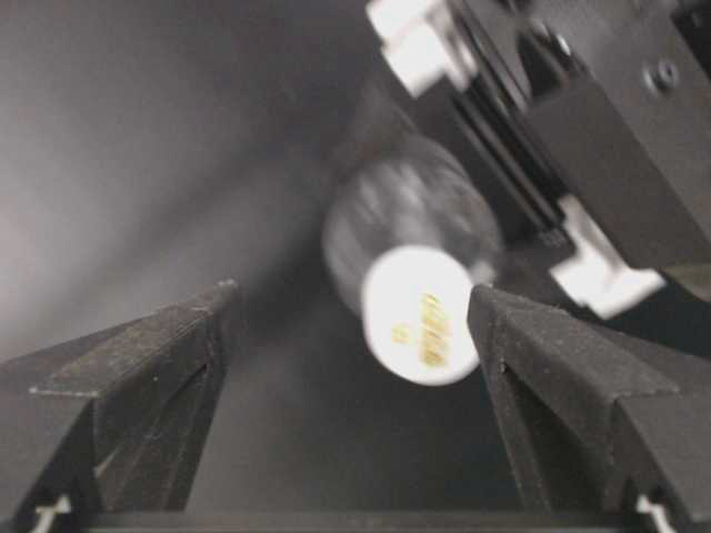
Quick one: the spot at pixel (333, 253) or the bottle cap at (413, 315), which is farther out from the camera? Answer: That would be the spot at pixel (333, 253).
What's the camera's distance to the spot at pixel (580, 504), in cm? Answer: 11.4 cm, roughly.
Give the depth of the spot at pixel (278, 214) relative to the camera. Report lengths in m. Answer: It's about 0.384 m away.
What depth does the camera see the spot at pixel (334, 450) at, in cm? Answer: Approximately 41.7 cm.
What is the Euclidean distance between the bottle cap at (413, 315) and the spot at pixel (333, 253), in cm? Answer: Roughly 8.8 cm.
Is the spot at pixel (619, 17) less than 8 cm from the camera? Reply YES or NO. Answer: NO.
